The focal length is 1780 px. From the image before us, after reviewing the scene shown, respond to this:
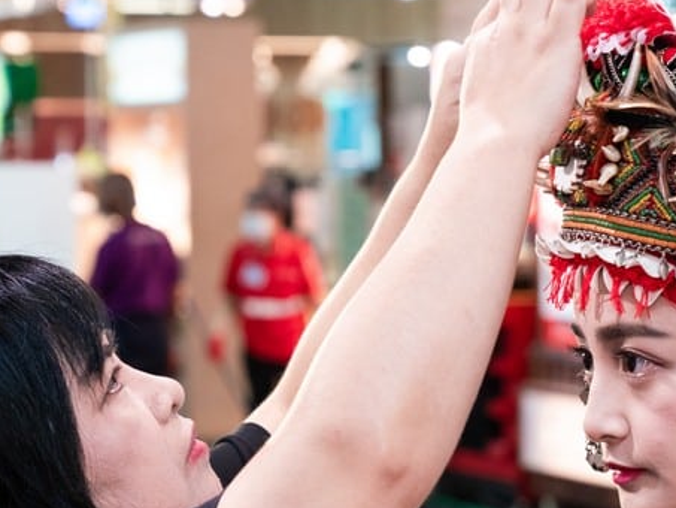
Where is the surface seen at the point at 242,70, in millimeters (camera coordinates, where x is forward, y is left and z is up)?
(12292, 649, 1249)

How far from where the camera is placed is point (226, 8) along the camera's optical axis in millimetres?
13309

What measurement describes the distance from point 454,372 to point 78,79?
1433 centimetres

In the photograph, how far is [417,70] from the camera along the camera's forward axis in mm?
10154

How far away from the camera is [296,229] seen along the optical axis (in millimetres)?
10915

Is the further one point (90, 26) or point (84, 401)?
point (90, 26)

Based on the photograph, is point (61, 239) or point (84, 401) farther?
point (61, 239)

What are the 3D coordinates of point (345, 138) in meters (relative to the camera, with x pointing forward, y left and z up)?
(11.78, -0.05, 0.76)

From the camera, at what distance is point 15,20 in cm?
1477

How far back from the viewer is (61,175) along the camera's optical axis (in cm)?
501

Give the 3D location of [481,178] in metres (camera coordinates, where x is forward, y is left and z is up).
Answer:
(1.23, -0.10, 0.05)

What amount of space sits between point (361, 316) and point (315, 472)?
4.3 inches

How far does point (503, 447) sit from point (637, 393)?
7.51 m

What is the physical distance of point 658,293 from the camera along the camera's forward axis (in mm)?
1507

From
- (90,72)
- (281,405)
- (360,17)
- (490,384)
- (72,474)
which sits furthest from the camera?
(90,72)

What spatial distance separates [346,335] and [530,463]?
7586 millimetres

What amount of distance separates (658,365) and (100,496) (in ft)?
1.60

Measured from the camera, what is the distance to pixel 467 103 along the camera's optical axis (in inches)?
50.6

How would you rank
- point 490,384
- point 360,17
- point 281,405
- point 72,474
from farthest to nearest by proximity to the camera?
1. point 360,17
2. point 490,384
3. point 281,405
4. point 72,474

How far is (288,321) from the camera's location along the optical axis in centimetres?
951

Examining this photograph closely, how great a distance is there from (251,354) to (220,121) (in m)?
3.00

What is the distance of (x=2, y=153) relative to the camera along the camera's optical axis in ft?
42.6

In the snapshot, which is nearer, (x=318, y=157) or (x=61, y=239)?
(x=61, y=239)
